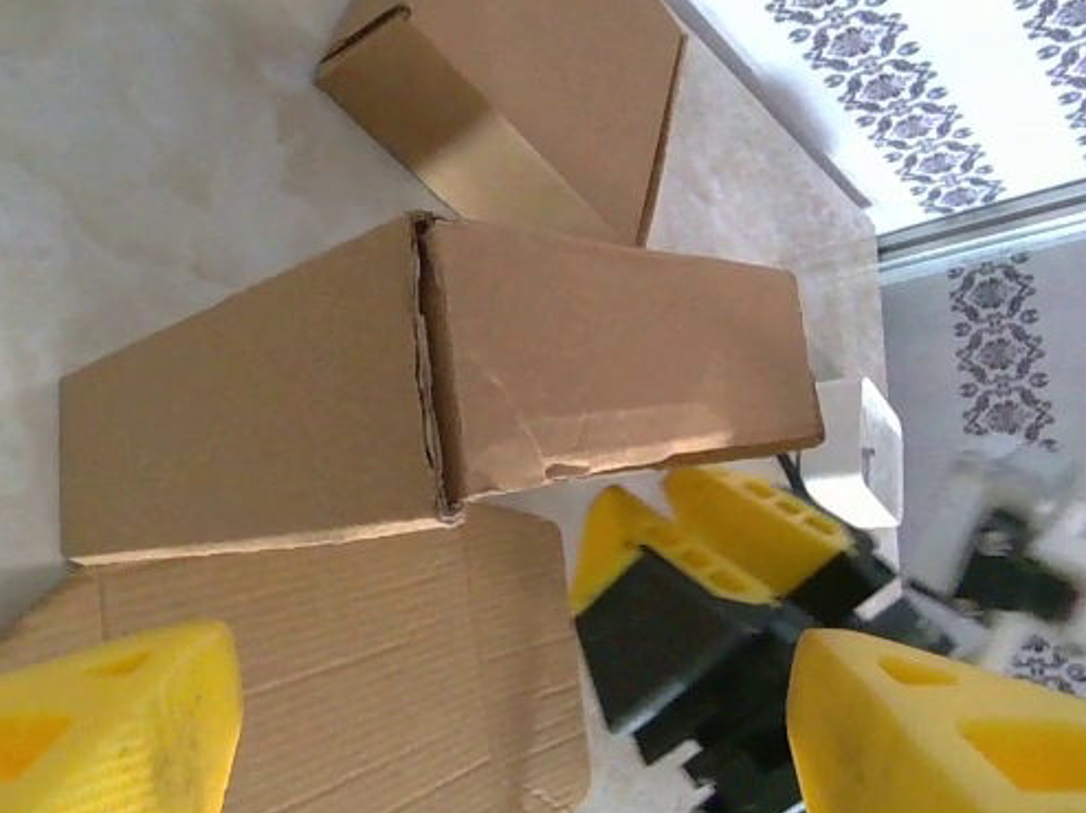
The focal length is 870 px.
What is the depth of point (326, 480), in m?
0.157
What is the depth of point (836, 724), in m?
0.082
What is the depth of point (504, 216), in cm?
37.3
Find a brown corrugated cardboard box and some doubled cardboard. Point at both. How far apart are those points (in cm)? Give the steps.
Brown corrugated cardboard box: at (506, 51), depth: about 34.0 cm
Doubled cardboard: at (438, 363), depth: about 14.3 cm
Offset in the image plane: about 12.1 cm
Depth offset = 34.0 - 14.3 = 19.7 cm
Distance = sqrt(offset in the image plane^2 + depth offset^2) = sqrt(12.1^2 + 19.7^2) = 23.1 cm
